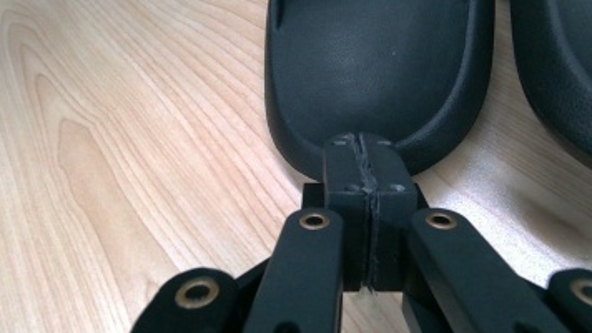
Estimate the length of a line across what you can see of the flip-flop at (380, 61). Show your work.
Actual size ≈ 8.6 cm
Edges: (266, 61), (489, 61)
Apparent size = 489 - 266 = 223 px
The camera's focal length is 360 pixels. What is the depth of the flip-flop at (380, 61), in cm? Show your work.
Distance = focal length * actual size / apparent size = 360 * 8.6 / 223 = 13.9 cm
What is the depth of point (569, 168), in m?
0.123
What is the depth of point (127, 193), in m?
0.171
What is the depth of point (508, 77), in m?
0.146
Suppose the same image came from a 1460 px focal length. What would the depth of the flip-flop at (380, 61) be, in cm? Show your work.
Distance = focal length * actual size / apparent size = 1460 * 8.6 / 223 = 56.3 cm
